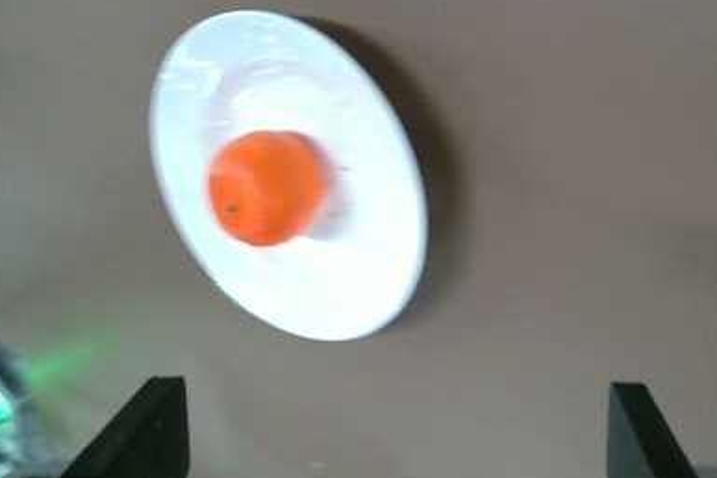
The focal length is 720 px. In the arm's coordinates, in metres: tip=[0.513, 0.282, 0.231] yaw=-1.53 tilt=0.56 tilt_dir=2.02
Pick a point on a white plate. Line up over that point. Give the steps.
White plate: at (247, 71)
Going straight down, the gripper lands at: (662, 120)
Gap right in the picture ~ -0.266 m
Gap up in the picture ~ -0.001 m
Picture right, in the arm's axes = (cos(yaw), sin(yaw)) = (cos(-1.53), sin(-1.53)) = (0.041, -0.999)
Picture up, in the arm's axes = (-sin(yaw), cos(yaw)) = (0.999, 0.041)
Move = gap right * picture right + gap up * picture up = -0.266 * (0.041, -0.999) + (-0.001) * (0.999, 0.041) = (-0.012, 0.266) m
Goal = tip + move = (0.513, 0.282) + (-0.012, 0.266) = (0.501, 0.548) m
Distance to move = sqrt((-0.012)**2 + 0.266**2) = 0.266 m
Lined up already (within 0.02 m)? 0.266 >= 0.02, so no
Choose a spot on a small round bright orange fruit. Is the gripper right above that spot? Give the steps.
Small round bright orange fruit: at (267, 180)
Going straight down, the gripper lands at: (662, 120)
Gap right in the picture ~ -0.219 m
Gap up in the picture ~ -0.055 m
Picture right, in the arm's axes = (cos(yaw), sin(yaw)) = (cos(-1.53), sin(-1.53)) = (0.041, -0.999)
Picture up, in the arm's axes = (-sin(yaw), cos(yaw)) = (0.999, 0.041)
Move = gap right * picture right + gap up * picture up = -0.219 * (0.041, -0.999) + (-0.055) * (0.999, 0.041) = (-0.064, 0.217) m
Goal = tip + move = (0.513, 0.282) + (-0.064, 0.217) = (0.449, 0.499) m
Distance to move = sqrt((-0.064)**2 + 0.217**2) = 0.226 m
Lined up (within 0.02 m)? 0.226 >= 0.02, so no
